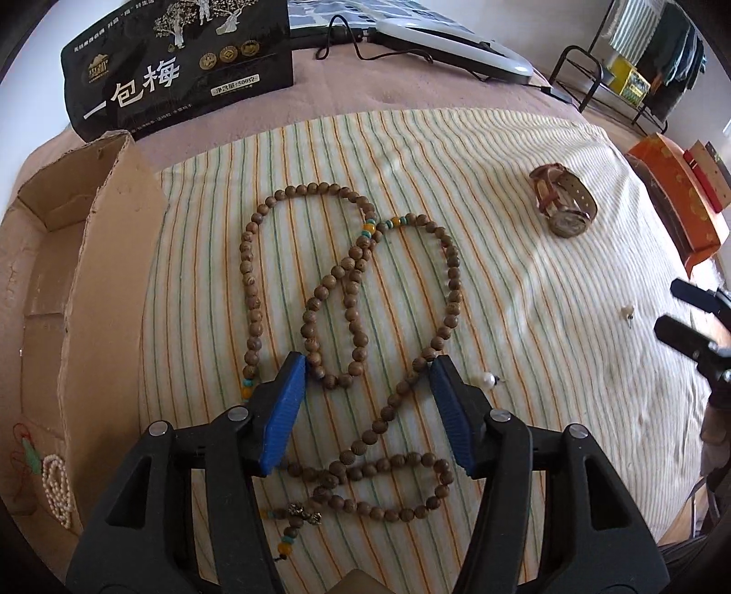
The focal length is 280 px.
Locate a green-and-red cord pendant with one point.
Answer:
[28, 453]

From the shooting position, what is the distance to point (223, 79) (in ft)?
0.58

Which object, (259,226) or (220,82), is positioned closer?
(259,226)

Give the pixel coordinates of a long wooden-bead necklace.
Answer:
(352, 293)

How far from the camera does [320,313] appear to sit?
0.418 ft

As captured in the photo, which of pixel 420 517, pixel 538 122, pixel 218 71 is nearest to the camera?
pixel 420 517

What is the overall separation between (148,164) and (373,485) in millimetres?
272

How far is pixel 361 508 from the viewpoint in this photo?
93 mm

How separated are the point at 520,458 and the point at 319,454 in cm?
8.2

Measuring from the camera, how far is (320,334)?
0.12m

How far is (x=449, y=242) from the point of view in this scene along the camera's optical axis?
0.15 metres

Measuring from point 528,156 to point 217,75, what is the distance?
28.5 cm

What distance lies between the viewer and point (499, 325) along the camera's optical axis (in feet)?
0.44

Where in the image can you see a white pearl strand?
(55, 490)

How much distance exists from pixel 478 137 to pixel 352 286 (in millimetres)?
171

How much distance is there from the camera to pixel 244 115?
192 mm

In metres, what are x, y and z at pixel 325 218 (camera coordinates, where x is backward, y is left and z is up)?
(-0.149, 0.022, 0.038)

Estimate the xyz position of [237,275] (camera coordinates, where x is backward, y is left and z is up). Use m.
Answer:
(-0.131, 0.065, 0.006)

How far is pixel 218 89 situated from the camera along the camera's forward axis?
18.3 centimetres

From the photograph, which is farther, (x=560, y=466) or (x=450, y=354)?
(x=450, y=354)

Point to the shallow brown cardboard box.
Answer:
(110,256)
